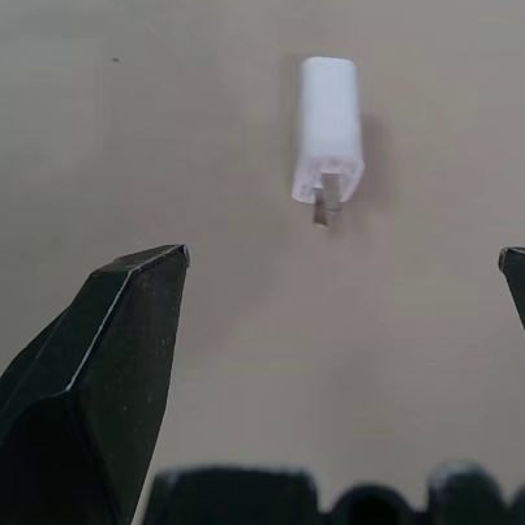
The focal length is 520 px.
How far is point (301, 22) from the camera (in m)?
0.250
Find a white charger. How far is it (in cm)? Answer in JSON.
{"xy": [330, 140], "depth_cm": 19.4}
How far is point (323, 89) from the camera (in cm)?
20.8
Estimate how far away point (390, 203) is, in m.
0.213
